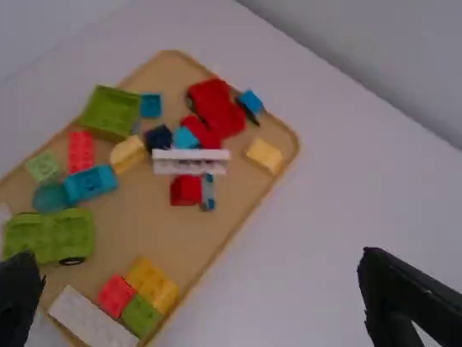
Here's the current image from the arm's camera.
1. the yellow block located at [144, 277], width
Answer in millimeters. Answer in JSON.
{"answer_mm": 31}
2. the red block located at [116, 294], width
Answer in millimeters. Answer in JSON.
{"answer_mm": 32}
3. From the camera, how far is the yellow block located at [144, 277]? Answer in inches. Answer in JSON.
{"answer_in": 14.3}
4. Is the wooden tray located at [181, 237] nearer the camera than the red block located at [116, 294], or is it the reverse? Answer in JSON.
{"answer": "red block"}
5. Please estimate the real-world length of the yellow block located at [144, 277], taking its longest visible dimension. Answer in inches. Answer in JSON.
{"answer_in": 2.3}
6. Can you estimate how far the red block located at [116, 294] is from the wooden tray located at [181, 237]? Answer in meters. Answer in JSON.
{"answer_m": 0.098}
